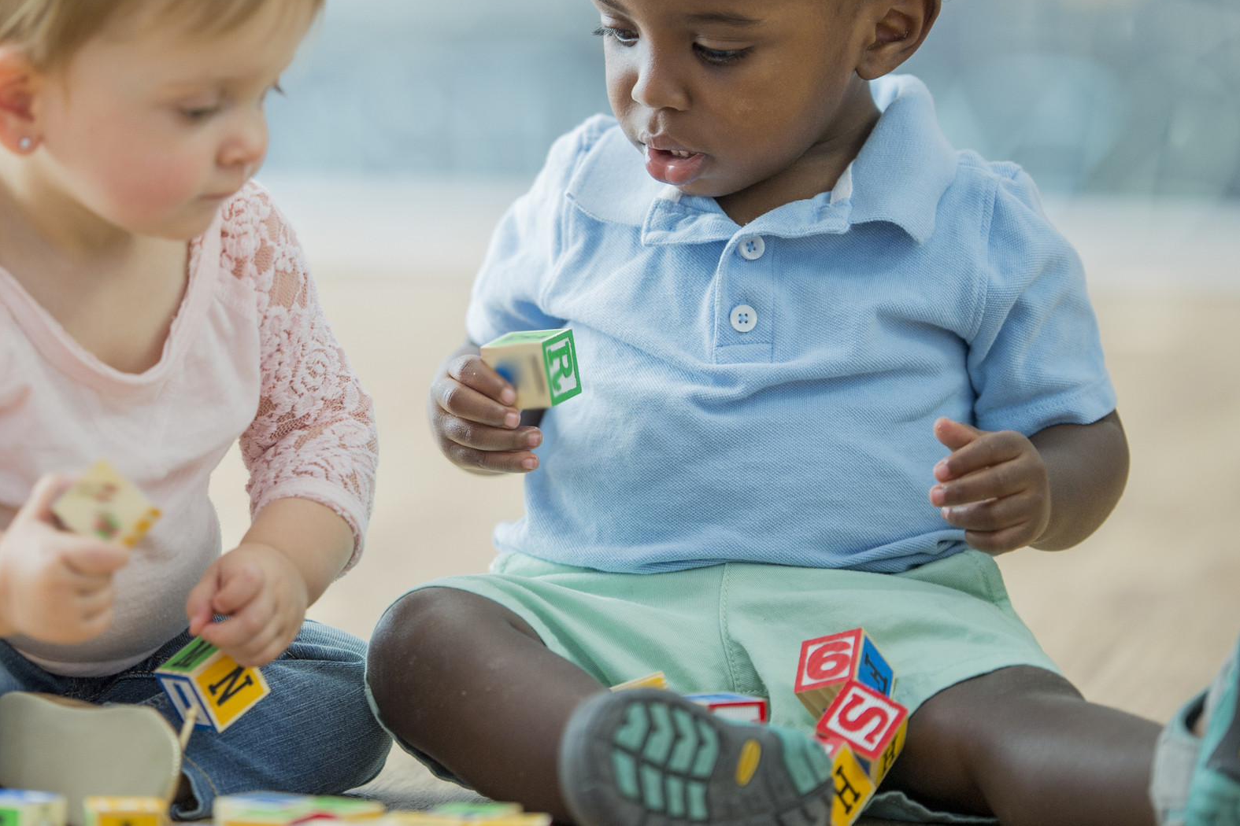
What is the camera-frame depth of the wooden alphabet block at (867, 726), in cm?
204.7
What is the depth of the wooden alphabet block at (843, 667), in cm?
207.0
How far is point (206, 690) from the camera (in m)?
2.04
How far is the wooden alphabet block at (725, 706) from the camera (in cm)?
204.9
